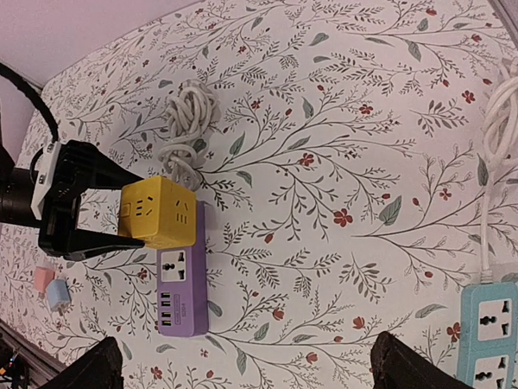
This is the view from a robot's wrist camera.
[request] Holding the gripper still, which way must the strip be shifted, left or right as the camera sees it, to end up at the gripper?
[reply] Right
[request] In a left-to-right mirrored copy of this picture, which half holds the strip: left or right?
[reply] Right
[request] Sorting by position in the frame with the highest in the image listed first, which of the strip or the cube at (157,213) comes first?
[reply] The cube
